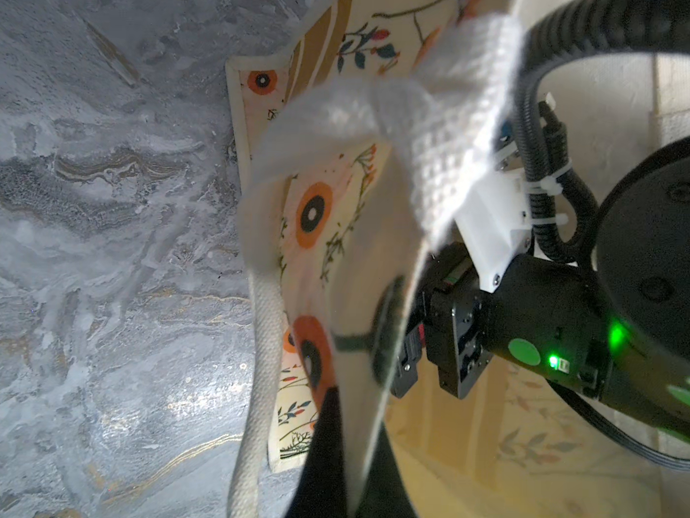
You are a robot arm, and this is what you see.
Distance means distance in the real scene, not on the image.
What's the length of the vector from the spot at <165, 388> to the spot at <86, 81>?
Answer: 0.237 m
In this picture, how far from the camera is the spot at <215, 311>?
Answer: 0.304 m
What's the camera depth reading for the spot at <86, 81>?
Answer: 0.254 m
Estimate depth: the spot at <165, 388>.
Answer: 0.291 m
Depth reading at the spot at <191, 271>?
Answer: 0.293 m
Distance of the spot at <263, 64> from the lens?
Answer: 0.306 m
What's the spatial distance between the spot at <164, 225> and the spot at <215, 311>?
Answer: 0.082 m
